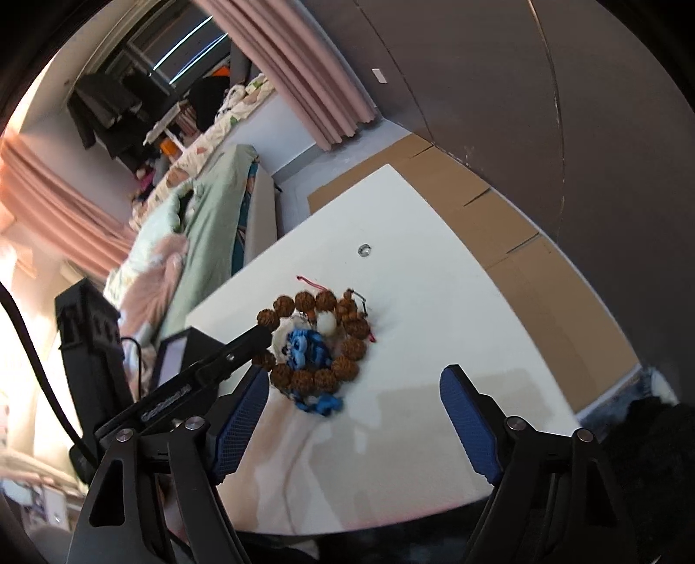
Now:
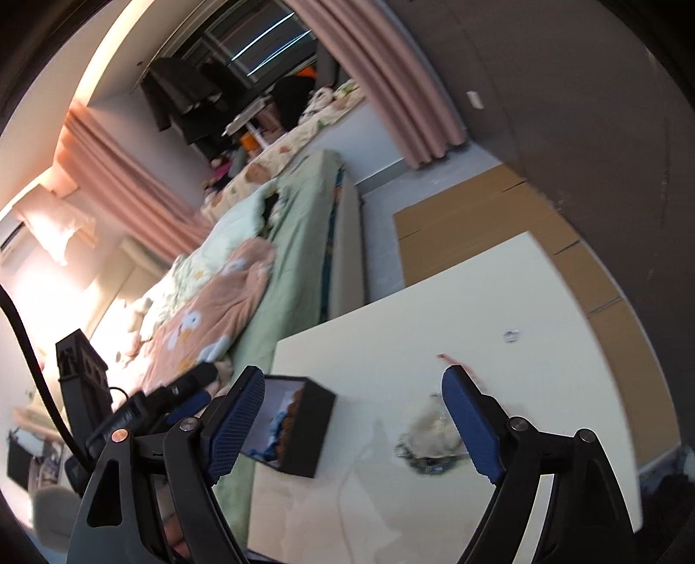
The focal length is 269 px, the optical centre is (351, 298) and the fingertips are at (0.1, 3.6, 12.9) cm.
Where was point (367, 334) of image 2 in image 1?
[251, 286]
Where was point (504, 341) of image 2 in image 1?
[361, 255]
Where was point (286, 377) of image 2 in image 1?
[178, 335]
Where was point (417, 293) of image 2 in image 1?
[294, 237]
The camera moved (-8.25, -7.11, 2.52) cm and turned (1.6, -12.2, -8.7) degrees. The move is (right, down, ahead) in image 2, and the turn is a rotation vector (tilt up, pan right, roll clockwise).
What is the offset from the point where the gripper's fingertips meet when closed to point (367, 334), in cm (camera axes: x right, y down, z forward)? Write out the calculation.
Same point in image 1: (251, 286)
Lens distortion: too large to triangulate
Depth ≈ 35.6 cm
Right of the camera = (x - centre x) × depth / focal length = (367 - 351) × 35.6 / 269 = 2.1 cm
Down from the camera = (y - centre y) × depth / focal length = (334 - 298) × 35.6 / 269 = 4.8 cm
From the fingertips = (right, down, depth) - fingertips = (2.1, 4.8, 35.6) - (0.1, 3.6, 12.9) = (2.0, 1.2, 22.7) cm
If I closed now, would that point be between the fingertips? no
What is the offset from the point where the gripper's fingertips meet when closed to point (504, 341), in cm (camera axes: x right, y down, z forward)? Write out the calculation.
Same point in image 1: (361, 255)
Lens distortion: too large to triangulate
Depth ≈ 23.5 cm
Right of the camera ≈ 15.3 cm
Down from the camera ≈ 4.3 cm
From the fingertips = (right, down, depth) - fingertips = (15.3, 4.3, 23.5) - (0.1, 3.6, 12.9) = (15.2, 0.7, 10.6) cm
If I closed now, would that point be between the fingertips? no
